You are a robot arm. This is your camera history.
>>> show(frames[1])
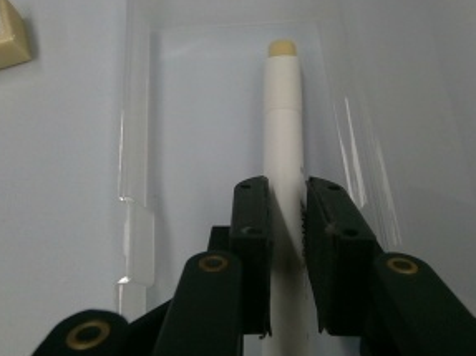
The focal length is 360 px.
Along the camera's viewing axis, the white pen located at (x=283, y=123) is 3.7 in out.
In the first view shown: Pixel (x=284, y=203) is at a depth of 3.5 in.
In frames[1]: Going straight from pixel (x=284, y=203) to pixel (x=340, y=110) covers 2.3 in.
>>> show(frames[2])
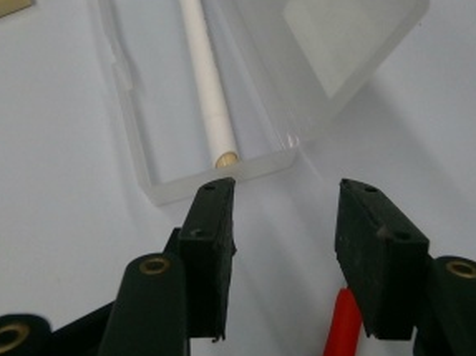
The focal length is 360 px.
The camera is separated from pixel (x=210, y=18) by 8.7 in.
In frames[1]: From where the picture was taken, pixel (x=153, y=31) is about 5.6 in away.
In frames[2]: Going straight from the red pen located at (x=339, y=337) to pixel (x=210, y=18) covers 7.4 in.
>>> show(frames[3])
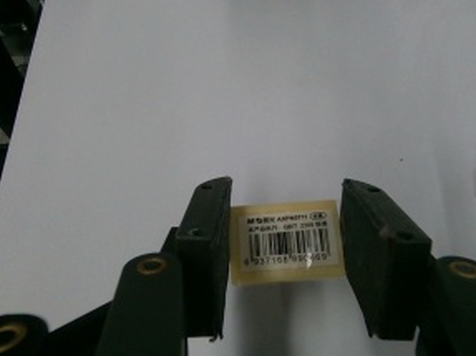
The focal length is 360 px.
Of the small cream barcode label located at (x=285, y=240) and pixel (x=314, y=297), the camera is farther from pixel (x=314, y=297).
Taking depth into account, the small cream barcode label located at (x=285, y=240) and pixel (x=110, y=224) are 3.1 in apart.
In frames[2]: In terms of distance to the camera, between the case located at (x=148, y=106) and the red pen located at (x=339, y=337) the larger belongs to the case.
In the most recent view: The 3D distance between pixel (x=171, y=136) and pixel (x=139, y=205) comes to 1.2 in.
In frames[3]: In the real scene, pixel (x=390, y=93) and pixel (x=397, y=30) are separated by 1.3 in, point to point.
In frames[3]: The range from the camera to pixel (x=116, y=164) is 5.8 in.
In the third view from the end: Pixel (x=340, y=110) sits 5.1 in from the camera.
